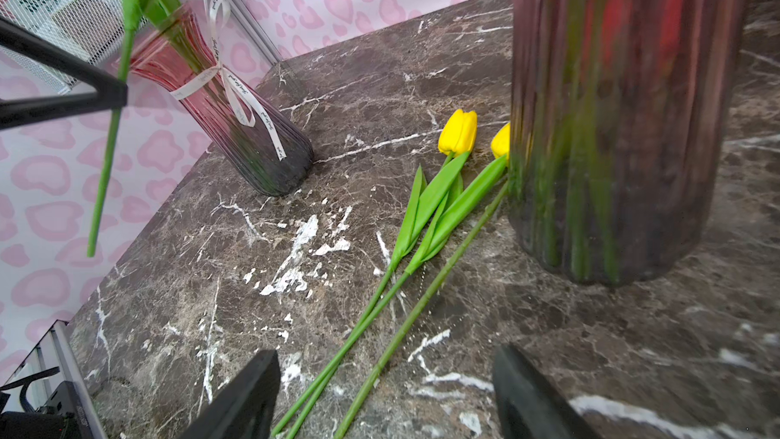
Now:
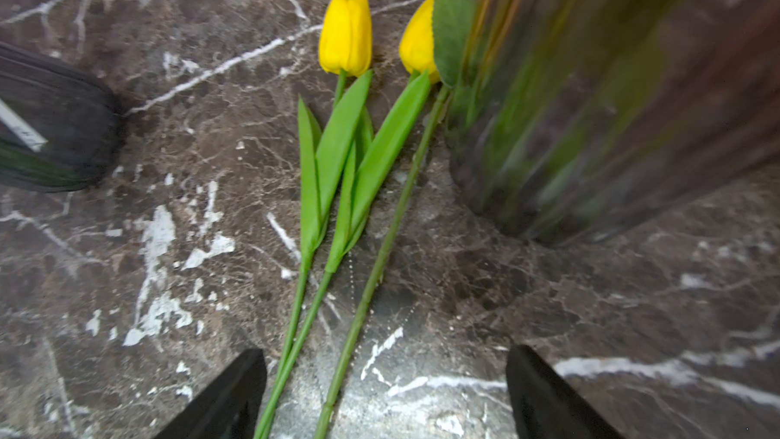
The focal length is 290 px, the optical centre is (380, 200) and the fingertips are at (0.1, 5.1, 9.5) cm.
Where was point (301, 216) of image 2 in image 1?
[398, 236]
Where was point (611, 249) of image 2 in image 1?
[647, 311]
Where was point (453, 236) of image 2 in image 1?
[506, 272]
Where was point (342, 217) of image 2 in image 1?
[425, 241]
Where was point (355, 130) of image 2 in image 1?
[450, 186]
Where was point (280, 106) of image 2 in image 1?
[405, 170]
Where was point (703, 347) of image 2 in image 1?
[743, 425]
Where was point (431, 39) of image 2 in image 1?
[512, 138]
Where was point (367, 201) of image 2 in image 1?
[445, 232]
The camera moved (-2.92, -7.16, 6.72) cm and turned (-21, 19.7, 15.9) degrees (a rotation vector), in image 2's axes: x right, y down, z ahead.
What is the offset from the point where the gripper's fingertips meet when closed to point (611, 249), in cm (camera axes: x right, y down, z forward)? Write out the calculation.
Match in image 1: (647, 311)
Lens distortion: small
Without the rotation = (647, 311) rotated by (21, -19.7, -15.9) degrees = (501, 142)
Shift in x = 501 - 611 = -110 px
Pixels from centre = 501 - 380 = 121 px
Depth = (focal length × move right - pixels from centre × move ahead) / shift = (290 × (-2.92) - 121 × 6.72) / (-110) = (-846.8 - 813.12) / (-110) = -1659.92 / (-110) = 15.1 cm
Right of the camera ≈ 12.0 cm
Down from the camera ≈ 2.4 cm
Offset = (right, down, depth) - fingertips = (12.0, 2.4, 15.1) - (0.1, 5.1, 9.5) = (11.9, -2.7, 5.6) cm
Between the fingers? no
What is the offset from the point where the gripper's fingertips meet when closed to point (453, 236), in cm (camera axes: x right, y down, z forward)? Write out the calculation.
Match in image 1: (506, 272)
Lens distortion: small
Without the rotation = (506, 272) rotated by (21, -19.7, -15.9) degrees = (398, 142)
Shift in y = 142 - 236 = -94 px
Pixels from centre = 142 - 200 = -58 px
Depth = (focal length × move down - pixels from centre × move ahead) / shift = (290 × (-7.16) - (-58) × 6.72) / (-94) = (-2076.4 - (-389.76)) / (-94) = -1686.64 / (-94) = 17.9 cm
Right of the camera = (x - centre x) × depth / focal length = (453 - 380) × 17.9 / 290 = 4.5 cm
Down from the camera = (y - centre y) × depth / focal length = (236 - 200) × 17.9 / 290 = 2.2 cm
Offset = (right, down, depth) - fingertips = (4.5, 2.2, 17.9) - (0.1, 5.1, 9.5) = (4.4, -2.9, 8.4) cm
Between the fingers? no
